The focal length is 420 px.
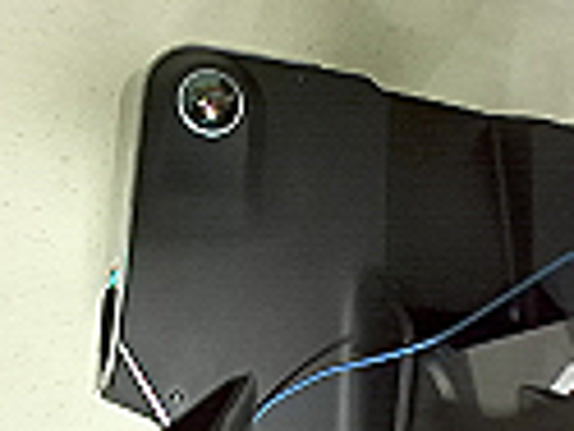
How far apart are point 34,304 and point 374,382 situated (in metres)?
0.483

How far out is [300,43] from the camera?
0.683 meters

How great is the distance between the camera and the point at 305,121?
14.95 inches

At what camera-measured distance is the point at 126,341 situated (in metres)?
0.331

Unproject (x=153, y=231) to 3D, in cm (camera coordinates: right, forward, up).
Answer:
(-10.7, 34.3, -1.3)

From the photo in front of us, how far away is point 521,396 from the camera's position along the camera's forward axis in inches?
6.66

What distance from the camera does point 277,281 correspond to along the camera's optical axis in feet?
1.184

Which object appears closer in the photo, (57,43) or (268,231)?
(268,231)

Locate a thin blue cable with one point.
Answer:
(525, 286)

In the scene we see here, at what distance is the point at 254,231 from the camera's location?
1.188 feet

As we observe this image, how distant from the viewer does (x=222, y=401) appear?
115 mm

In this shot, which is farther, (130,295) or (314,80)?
(314,80)

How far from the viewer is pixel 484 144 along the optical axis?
50.3 centimetres

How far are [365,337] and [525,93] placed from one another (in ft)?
2.421

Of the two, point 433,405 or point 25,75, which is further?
point 25,75

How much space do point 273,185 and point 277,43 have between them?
1.288ft

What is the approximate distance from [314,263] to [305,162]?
3.59 inches

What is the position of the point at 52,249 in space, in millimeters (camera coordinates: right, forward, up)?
(-321, 596, -47)
